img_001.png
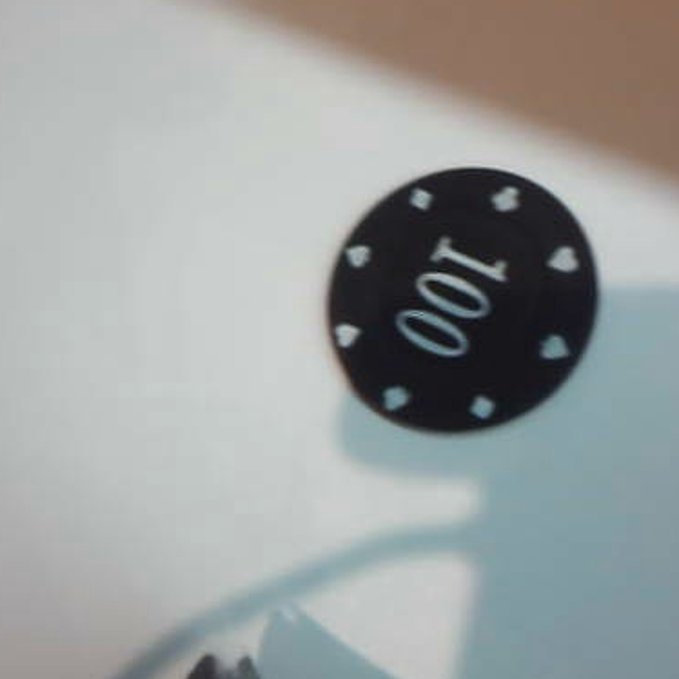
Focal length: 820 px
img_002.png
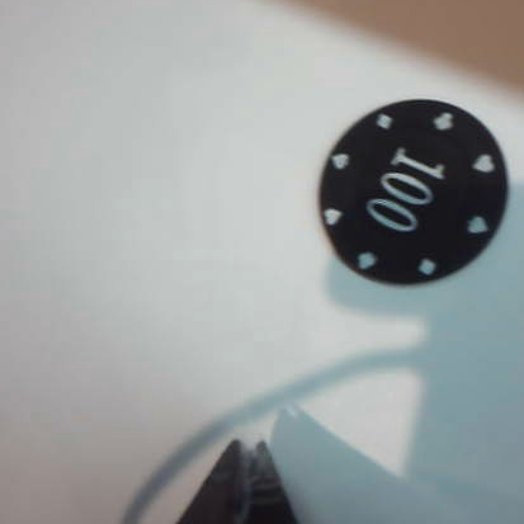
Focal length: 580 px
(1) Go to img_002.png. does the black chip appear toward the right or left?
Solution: Right.
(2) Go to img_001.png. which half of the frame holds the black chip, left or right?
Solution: Right.
